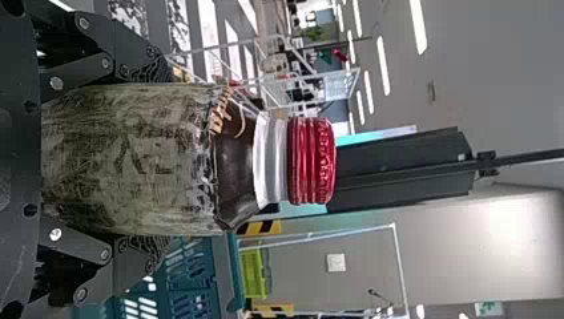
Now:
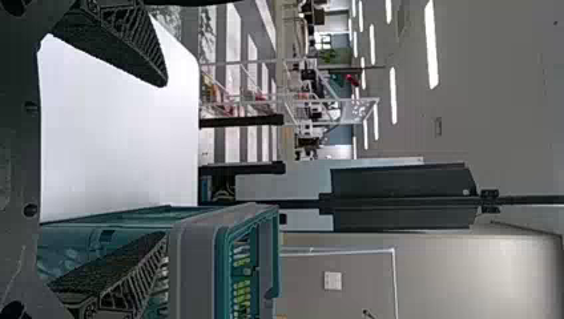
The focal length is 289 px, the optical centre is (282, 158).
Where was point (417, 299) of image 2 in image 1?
[423, 271]
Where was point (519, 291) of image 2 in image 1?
[526, 251]
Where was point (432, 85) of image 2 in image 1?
[421, 50]
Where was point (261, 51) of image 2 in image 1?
[241, 36]
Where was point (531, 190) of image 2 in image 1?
[531, 146]
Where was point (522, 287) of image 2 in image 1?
[529, 247]
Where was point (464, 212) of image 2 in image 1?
[463, 177]
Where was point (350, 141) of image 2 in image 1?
[346, 118]
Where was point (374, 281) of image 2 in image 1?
[378, 258]
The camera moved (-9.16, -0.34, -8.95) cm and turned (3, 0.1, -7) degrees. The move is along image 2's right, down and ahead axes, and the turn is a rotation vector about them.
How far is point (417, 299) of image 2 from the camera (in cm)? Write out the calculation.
In image 1: (423, 271)
Lens distortion: small
Corrected for the turn = (423, 271) rotated by (-3, -0.1, 7) degrees = (410, 306)
Disparity in x = 410 - 417 = -7 px, too small to triangulate
Depth ~ 207.1 cm
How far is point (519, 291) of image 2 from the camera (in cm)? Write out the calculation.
In image 1: (526, 251)
Lens distortion: small
Corrected for the turn = (526, 251) rotated by (-3, -0.1, 7) degrees = (516, 298)
Disparity in y = 298 - 291 = 7 px, too small to triangulate
Depth ~ 197.4 cm
